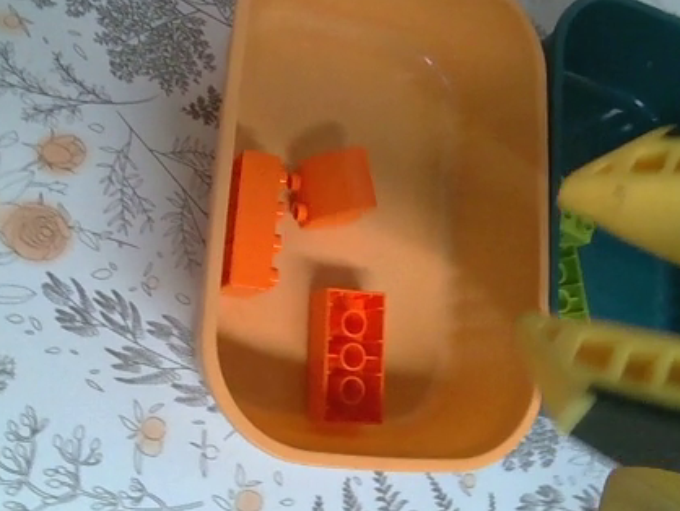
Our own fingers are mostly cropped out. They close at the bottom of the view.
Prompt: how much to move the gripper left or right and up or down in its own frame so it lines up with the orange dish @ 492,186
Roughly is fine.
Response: Shift 11 cm right and 4 cm down.

